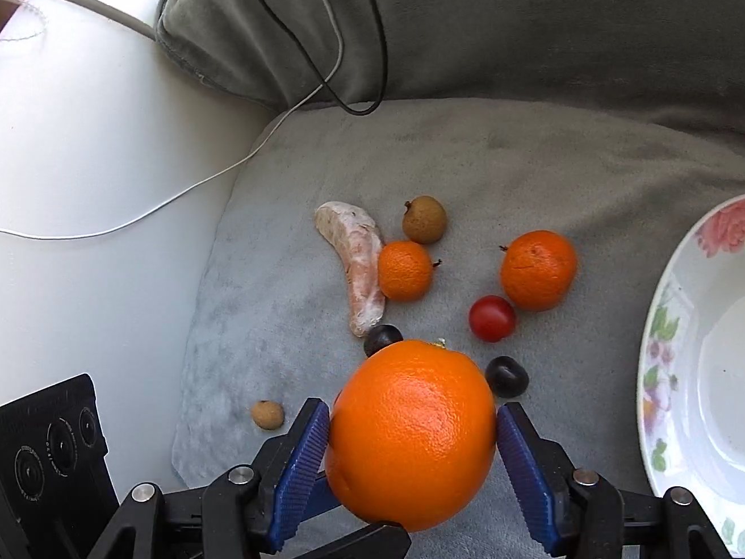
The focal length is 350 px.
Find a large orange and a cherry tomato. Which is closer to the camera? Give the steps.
Large orange: pixel (411, 445), depth ~ 9.9 cm
Cherry tomato: pixel (490, 317), depth ~ 17.7 cm
Compare the depths: 9.9 < 17.7
Answer: large orange
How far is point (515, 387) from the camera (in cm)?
16.9
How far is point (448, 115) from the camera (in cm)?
22.5
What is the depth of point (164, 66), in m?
0.228
